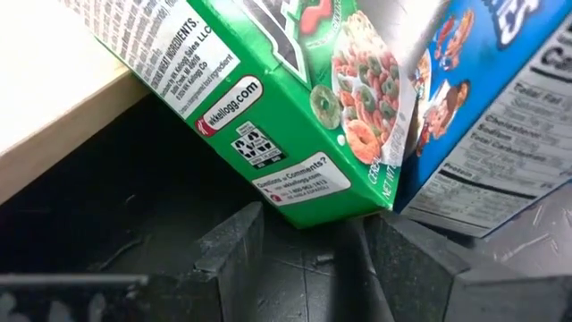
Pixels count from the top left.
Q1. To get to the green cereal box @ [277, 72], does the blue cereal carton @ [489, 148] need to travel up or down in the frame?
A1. up

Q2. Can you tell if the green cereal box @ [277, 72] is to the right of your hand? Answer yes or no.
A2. No

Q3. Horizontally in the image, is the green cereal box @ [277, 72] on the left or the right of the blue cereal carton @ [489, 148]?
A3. left

